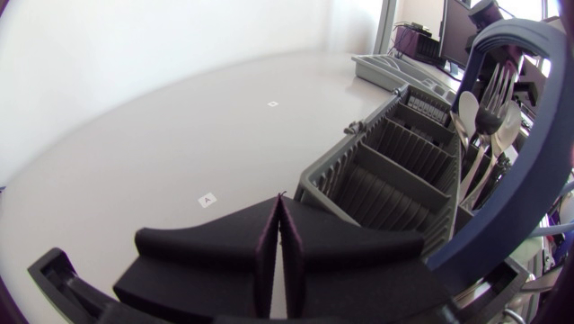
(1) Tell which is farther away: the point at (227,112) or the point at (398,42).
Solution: The point at (398,42)
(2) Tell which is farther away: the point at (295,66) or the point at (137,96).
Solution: The point at (295,66)
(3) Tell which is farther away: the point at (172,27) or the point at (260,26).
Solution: The point at (260,26)
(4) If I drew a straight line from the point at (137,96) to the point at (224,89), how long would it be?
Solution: About 23.2 cm
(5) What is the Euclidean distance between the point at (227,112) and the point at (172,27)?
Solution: About 29.5 cm
